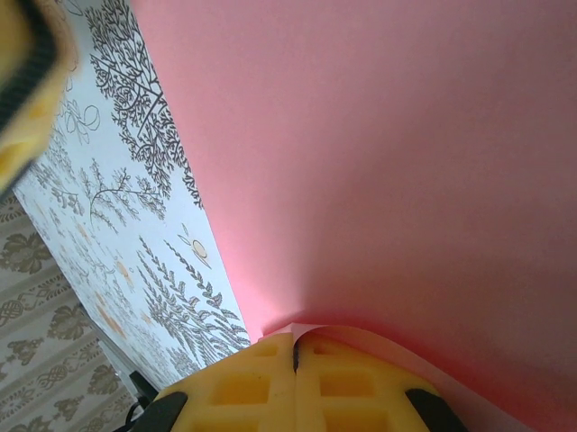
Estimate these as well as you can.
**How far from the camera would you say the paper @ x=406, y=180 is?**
5.7 centimetres

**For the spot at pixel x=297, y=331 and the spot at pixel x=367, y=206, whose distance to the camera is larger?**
the spot at pixel x=297, y=331

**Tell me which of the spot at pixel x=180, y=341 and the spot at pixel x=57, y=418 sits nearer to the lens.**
the spot at pixel x=180, y=341

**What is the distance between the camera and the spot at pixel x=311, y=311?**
9.2 centimetres

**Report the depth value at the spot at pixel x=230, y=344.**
15.1 centimetres

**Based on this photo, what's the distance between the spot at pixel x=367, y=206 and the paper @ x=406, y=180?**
1.0 centimetres

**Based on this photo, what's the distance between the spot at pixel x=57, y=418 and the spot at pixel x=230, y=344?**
64.9 centimetres

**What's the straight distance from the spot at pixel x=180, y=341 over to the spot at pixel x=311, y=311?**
14.6 centimetres

